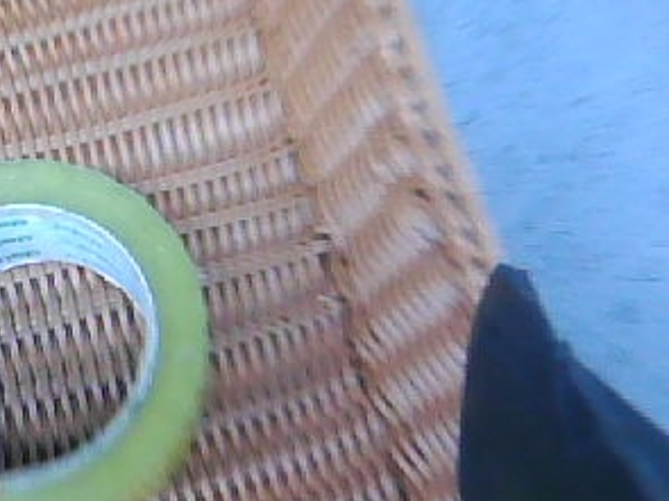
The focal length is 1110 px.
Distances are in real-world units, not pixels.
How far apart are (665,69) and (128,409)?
0.25m

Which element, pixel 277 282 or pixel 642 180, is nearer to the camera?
pixel 277 282

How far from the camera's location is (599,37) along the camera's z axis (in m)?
0.44

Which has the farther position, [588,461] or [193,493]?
[193,493]

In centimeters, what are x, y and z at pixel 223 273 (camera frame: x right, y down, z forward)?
(-3.8, 0.8, 38.3)

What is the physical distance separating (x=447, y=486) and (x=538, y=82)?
0.541ft

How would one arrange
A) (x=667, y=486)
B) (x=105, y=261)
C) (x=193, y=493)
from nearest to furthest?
(x=667, y=486)
(x=105, y=261)
(x=193, y=493)

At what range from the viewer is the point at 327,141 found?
379 millimetres

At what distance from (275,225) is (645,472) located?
31.0cm

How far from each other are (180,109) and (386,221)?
0.09 m

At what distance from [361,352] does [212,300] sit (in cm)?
5.3

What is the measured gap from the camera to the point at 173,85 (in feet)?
1.32

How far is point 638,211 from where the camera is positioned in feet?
1.38

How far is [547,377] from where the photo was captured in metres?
0.10

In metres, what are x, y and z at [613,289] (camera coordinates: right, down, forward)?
(0.099, 0.013, 0.409)

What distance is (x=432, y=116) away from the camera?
35.0 centimetres

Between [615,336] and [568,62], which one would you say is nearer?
[615,336]

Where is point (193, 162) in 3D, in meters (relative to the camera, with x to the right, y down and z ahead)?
(-0.050, -0.031, 0.394)

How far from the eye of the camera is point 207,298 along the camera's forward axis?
380mm

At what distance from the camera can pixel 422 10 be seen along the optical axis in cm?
43.8

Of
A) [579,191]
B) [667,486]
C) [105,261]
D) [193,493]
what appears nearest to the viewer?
[667,486]

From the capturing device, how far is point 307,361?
377 millimetres

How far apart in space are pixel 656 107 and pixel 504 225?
3.12 inches
